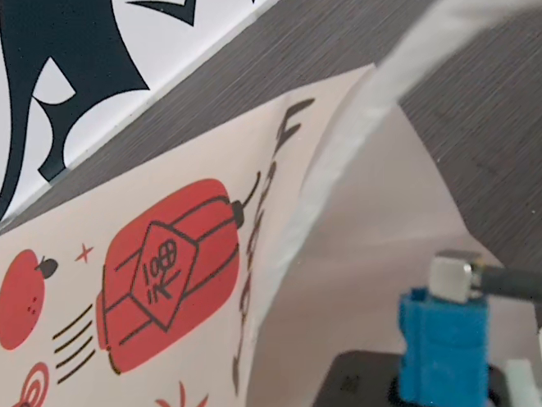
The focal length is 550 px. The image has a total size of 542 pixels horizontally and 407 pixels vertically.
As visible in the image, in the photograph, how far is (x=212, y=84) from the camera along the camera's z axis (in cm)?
45.6

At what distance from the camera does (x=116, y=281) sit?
0.166 metres

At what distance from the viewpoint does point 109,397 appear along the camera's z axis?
140mm

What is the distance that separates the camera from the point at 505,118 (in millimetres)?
368

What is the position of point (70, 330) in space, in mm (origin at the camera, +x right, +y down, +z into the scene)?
(-65, 38, 170)

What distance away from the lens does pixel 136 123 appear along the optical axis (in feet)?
1.479

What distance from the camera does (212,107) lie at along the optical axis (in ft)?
1.442

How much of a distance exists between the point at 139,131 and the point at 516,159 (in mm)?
273

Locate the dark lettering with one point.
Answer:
[258, 230]

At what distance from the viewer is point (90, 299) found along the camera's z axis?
0.171 m

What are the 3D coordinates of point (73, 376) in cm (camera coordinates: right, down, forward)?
(-5.9, 4.8, 15.6)

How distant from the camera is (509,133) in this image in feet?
1.186
